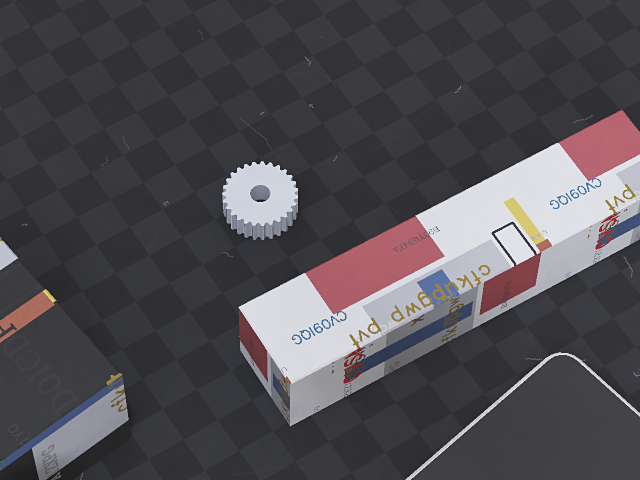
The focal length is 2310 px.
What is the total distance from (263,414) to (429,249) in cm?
10.3

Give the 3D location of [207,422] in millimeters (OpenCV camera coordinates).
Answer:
(-49, 80, 1012)

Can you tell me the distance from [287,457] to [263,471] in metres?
0.012

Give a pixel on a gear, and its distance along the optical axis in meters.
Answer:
[264, 212], 1.053 meters

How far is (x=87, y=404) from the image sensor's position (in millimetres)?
954

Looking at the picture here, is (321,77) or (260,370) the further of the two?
(321,77)

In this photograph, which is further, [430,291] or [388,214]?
[388,214]

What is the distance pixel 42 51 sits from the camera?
3.651 ft

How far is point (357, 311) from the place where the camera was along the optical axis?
0.994 metres

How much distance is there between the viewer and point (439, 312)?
1002 millimetres

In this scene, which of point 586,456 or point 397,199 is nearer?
point 586,456

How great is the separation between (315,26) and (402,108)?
6.3 cm

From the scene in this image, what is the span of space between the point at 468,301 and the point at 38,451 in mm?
199

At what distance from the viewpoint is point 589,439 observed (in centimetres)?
100.1

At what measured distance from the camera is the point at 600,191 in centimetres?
102.6

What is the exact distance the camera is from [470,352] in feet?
3.383

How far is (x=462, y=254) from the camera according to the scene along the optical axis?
3.310ft

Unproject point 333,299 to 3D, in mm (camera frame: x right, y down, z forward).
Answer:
(6, 26, 997)
